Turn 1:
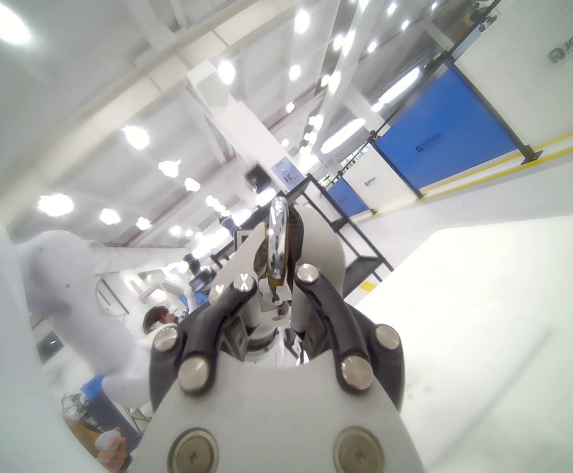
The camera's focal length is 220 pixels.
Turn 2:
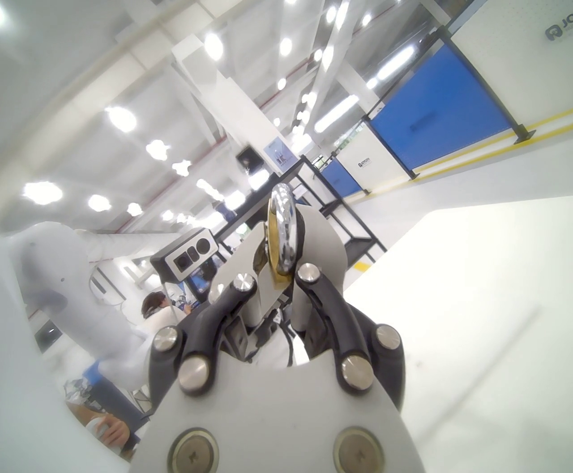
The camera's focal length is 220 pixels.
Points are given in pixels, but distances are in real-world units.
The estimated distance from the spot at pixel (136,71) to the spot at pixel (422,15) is 20 feet.
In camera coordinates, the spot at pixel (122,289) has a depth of 16 feet.
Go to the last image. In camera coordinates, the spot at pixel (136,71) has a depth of 8 feet.
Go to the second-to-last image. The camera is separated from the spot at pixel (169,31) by 8 feet.
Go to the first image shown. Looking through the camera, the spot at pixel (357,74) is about 16 feet away.
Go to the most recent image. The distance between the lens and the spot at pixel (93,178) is 12 feet.
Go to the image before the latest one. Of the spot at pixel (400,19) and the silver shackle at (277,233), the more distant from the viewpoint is the spot at pixel (400,19).
